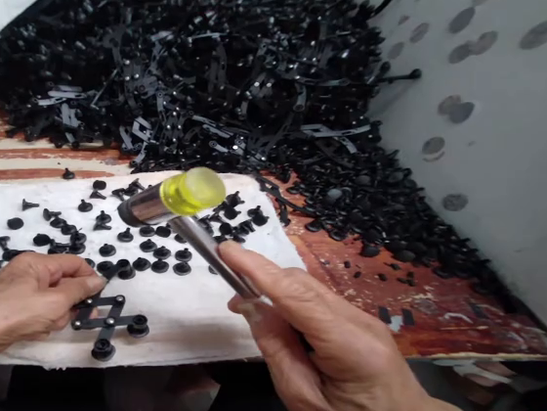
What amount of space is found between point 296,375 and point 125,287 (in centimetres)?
15.0

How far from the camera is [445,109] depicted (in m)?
0.469

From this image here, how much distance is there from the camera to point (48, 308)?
13.0 centimetres

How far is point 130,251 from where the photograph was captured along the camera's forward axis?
0.251m

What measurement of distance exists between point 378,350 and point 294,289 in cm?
4.2

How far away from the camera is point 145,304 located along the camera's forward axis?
0.714ft

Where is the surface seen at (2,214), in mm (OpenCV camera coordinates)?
(-255, 4, 229)

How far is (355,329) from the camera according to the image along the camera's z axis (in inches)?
5.65

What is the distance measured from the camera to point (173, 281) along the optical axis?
0.244m

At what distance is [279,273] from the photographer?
148mm

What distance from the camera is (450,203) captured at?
0.446 meters

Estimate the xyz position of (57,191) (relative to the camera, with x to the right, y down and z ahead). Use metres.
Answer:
(-0.221, -0.026, 0.276)

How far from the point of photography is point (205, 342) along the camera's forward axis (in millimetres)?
219

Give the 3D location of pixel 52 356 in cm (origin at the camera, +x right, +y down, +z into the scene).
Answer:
(-14.7, 14.2, 16.4)

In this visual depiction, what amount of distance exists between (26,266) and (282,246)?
230mm

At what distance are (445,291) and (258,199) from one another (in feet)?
0.676

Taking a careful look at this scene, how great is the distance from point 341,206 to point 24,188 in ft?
1.190
